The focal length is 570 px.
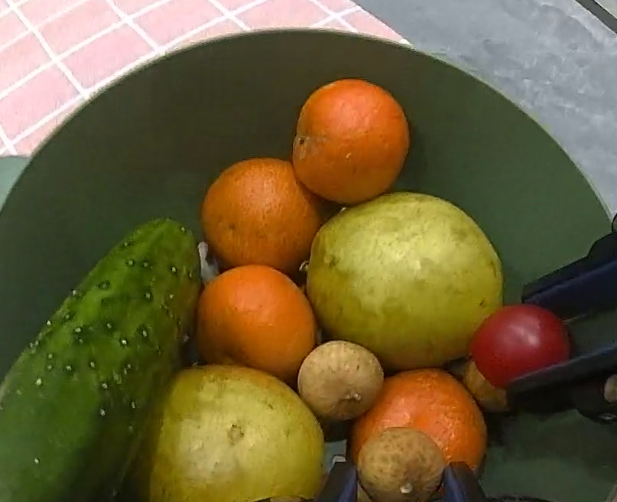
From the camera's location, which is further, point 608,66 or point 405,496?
point 608,66

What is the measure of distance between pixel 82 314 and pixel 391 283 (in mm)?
94

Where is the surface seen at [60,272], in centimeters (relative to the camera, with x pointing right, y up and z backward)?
(-8.1, -0.4, -17.2)

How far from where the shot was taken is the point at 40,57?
29.4 cm

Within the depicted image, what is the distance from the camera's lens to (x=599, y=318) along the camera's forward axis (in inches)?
6.63

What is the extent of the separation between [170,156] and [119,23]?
0.522 feet

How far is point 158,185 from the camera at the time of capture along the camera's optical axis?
8.07 inches

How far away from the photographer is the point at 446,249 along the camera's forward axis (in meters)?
0.182

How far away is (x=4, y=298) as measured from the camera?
14.9 cm

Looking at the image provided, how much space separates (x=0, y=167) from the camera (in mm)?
159

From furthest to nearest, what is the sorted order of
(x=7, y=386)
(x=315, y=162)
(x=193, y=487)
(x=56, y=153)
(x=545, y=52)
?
(x=545, y=52) > (x=315, y=162) > (x=56, y=153) > (x=193, y=487) > (x=7, y=386)

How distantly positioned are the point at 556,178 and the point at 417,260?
60 millimetres

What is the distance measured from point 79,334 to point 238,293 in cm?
7.1

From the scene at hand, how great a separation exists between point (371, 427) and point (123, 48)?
24.5cm

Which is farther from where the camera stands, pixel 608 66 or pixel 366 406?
pixel 608 66

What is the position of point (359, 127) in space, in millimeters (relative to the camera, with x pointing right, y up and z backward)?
(16, 41, -187)

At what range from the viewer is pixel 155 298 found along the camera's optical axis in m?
0.155

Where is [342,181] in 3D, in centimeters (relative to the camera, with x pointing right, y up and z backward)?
(1.1, 2.4, -19.5)

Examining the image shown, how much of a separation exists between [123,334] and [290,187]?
0.093 meters

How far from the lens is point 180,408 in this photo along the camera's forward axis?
0.503ft

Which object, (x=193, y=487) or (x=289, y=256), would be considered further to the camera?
(x=289, y=256)

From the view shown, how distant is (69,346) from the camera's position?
0.122 metres

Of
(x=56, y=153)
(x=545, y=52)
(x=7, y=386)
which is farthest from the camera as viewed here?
(x=545, y=52)
